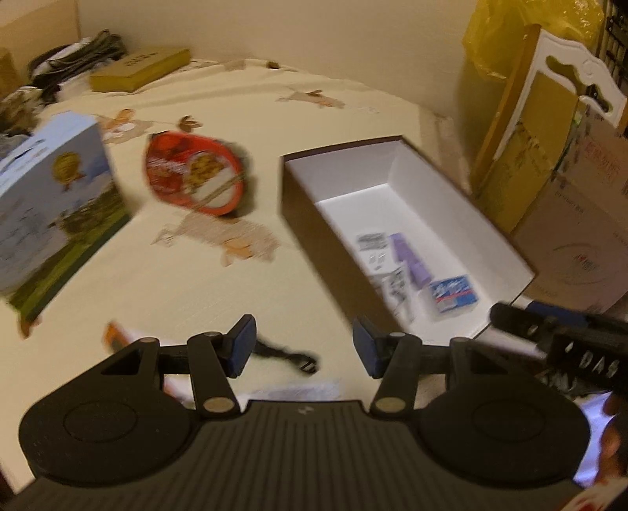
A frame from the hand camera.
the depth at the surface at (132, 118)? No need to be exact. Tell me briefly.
The surface at (132, 118) is at a depth of 695 mm.
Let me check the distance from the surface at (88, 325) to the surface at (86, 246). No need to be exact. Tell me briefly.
The distance from the surface at (88, 325) to the surface at (86, 246) is 134 mm.
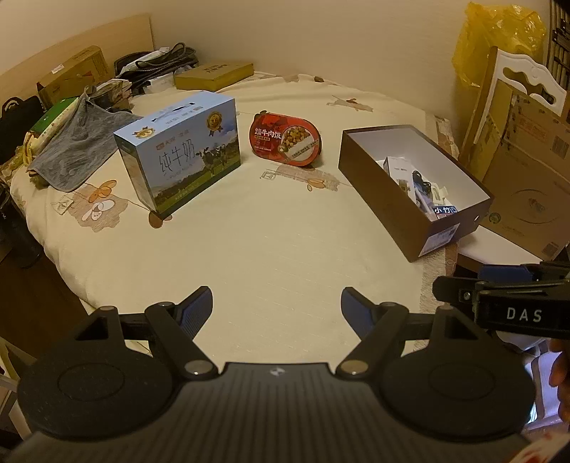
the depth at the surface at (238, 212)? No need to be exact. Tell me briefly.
The surface at (238, 212) is at a depth of 605 mm.
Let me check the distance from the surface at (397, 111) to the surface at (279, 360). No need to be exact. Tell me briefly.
The distance from the surface at (397, 111) to the surface at (279, 360) is 1101 mm.
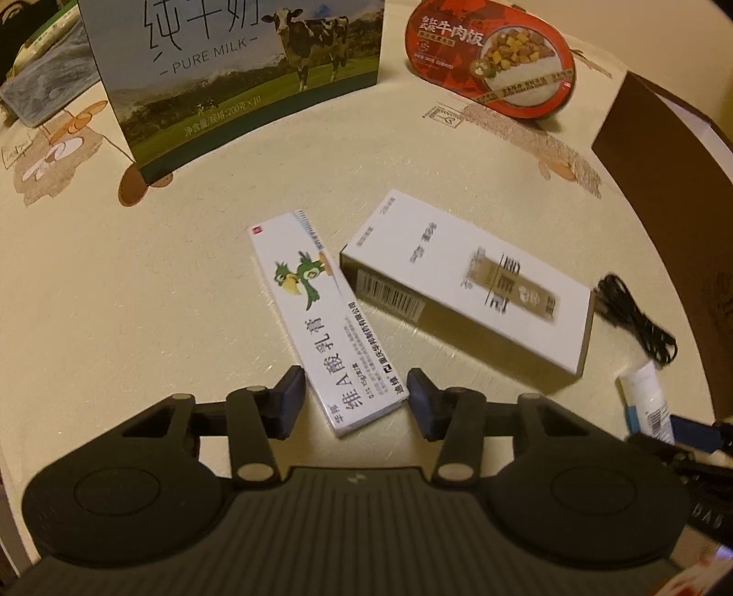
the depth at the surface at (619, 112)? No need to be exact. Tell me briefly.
The surface at (619, 112) is at a depth of 253 mm.
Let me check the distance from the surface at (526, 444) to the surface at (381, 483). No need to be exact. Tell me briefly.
The distance from the surface at (526, 444) to the surface at (381, 483) is 37 mm.
